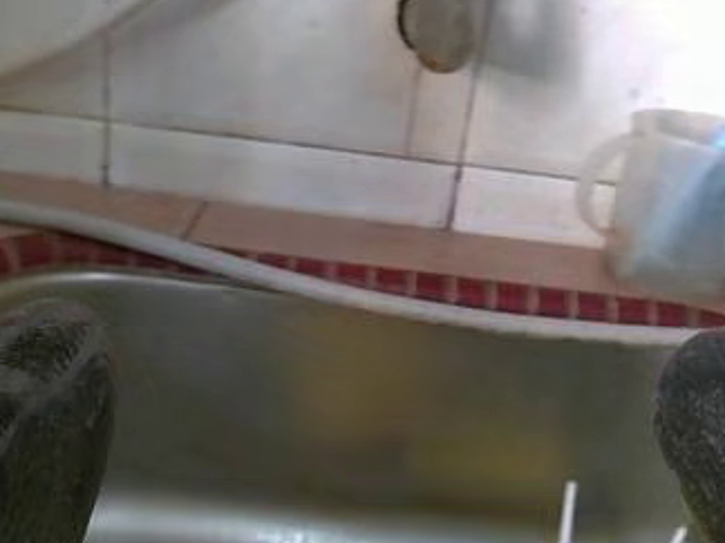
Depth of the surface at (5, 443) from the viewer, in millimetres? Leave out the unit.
69
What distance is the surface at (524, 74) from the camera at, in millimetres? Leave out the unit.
466
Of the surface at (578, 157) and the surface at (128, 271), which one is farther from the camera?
surface at (578, 157)
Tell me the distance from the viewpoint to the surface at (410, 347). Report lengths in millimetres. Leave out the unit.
422
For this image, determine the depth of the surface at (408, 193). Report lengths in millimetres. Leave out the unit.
490
